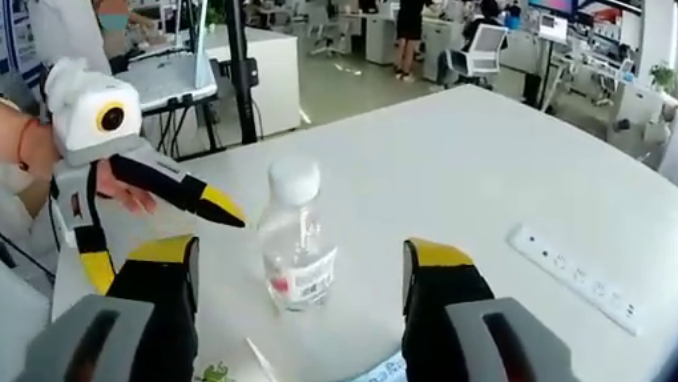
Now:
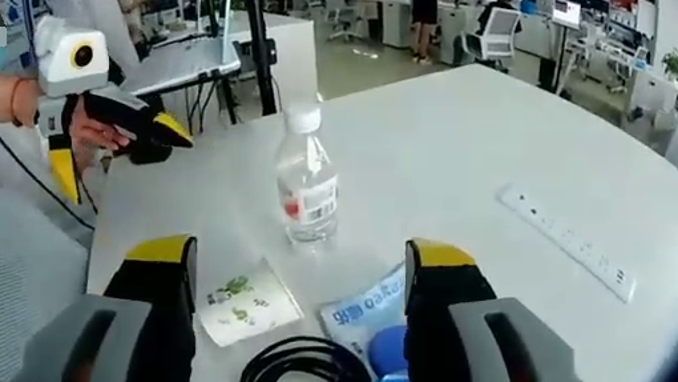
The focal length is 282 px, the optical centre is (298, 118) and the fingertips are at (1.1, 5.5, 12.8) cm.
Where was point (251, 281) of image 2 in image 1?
[233, 372]
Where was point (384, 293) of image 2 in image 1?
[390, 370]
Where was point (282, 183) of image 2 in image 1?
[269, 260]
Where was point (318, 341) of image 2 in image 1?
out of view
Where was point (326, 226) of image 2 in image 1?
[321, 297]
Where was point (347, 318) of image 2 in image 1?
out of view
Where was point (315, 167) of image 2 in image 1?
[308, 244]
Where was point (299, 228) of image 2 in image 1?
[289, 302]
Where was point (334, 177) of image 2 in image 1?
[331, 252]
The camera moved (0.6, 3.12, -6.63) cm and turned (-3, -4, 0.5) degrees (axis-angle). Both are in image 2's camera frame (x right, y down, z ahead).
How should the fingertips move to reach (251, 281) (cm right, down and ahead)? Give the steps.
In image 1: (233, 372)
Lens distortion: too large to triangulate
Depth by eye: about 21.1 cm
Right of the camera: about -4.0 cm
Down from the camera: about 14.0 cm
Offset = (right, down, depth) - fingertips = (-4.0, 14.0, 21.1) - (1.1, 5.5, 12.8) = (-5.1, 8.5, 8.3) cm
Between the fingers? no
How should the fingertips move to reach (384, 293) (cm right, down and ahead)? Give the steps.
In image 1: (390, 370)
Lens distortion: too large to triangulate
Depth by eye: about 22.2 cm
Right of the camera: about 8.3 cm
Down from the camera: about 16.7 cm
Offset = (right, down, depth) - fingertips = (8.3, 16.7, 22.2) - (1.1, 5.5, 12.8) = (7.2, 11.2, 9.4) cm
Between the fingers? no
